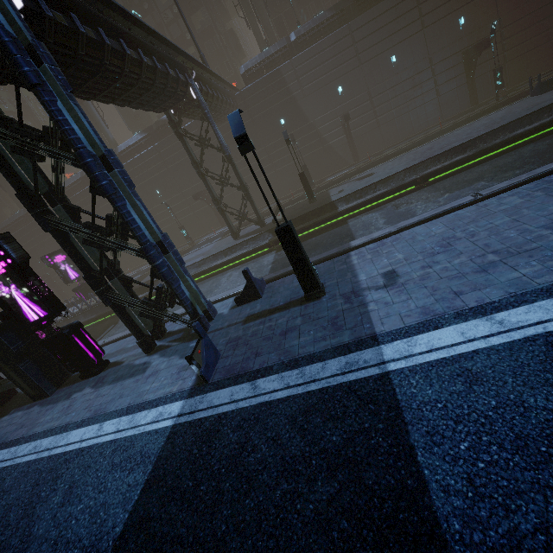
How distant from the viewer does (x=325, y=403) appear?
511 centimetres

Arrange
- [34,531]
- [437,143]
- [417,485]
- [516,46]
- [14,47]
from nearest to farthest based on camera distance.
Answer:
[417,485] → [34,531] → [14,47] → [437,143] → [516,46]

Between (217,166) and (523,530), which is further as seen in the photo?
(217,166)

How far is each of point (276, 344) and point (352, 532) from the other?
4397 mm

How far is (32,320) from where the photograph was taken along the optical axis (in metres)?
10.6

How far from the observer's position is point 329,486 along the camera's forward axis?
3.90m

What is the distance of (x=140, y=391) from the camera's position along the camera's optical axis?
8.56 m

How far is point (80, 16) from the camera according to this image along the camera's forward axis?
9820 mm

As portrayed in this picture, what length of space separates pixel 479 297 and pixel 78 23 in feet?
47.9

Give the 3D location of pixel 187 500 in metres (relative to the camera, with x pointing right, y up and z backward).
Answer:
(-1.52, -3.80, -4.69)

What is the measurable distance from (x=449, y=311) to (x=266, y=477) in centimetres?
466

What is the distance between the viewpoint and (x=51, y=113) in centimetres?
733

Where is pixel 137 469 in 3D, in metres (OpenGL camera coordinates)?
(-2.91, -4.06, -5.81)

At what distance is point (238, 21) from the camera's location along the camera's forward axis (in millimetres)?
71125

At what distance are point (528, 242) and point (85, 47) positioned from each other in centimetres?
1509

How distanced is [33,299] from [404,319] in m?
12.5

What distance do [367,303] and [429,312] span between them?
1549 millimetres

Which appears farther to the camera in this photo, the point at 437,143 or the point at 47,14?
the point at 437,143

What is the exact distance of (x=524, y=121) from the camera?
52.9ft

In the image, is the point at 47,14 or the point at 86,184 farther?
the point at 86,184

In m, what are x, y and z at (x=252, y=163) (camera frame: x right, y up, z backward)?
(-2.81, 13.34, -32.72)

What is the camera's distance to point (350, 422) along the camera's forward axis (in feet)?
15.0

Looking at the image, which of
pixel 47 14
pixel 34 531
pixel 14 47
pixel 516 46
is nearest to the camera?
pixel 34 531
